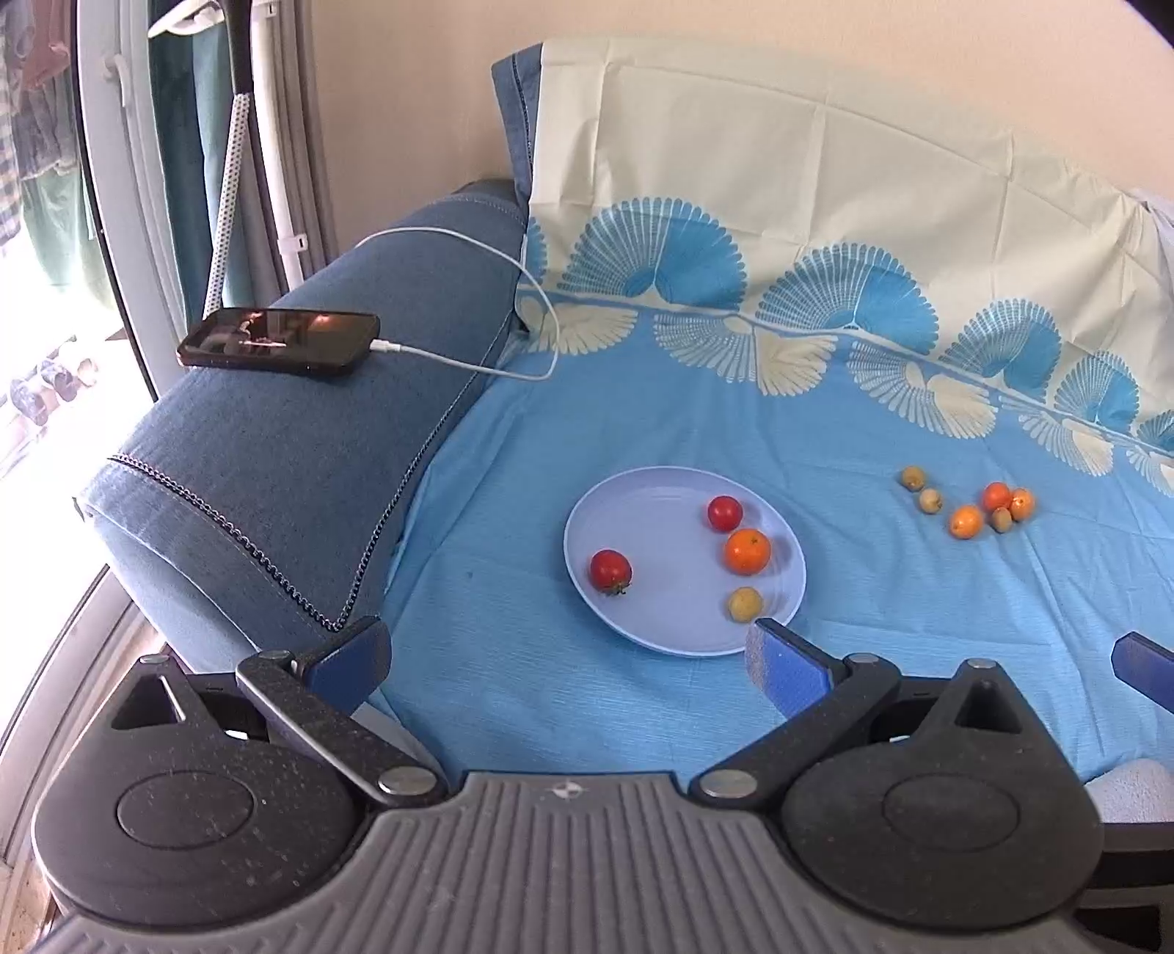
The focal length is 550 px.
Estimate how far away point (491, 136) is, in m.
0.802
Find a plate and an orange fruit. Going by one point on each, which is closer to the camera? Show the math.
Plate: pixel (646, 514), depth ≈ 46.8 cm
Orange fruit: pixel (748, 548), depth ≈ 41.9 cm
Depths: 41.9 < 46.8
Closer: orange fruit
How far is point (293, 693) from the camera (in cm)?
7.8
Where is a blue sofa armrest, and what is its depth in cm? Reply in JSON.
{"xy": [250, 511], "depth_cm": 27.8}
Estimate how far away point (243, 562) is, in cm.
26.4
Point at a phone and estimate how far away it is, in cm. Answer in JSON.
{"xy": [258, 339], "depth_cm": 35.5}
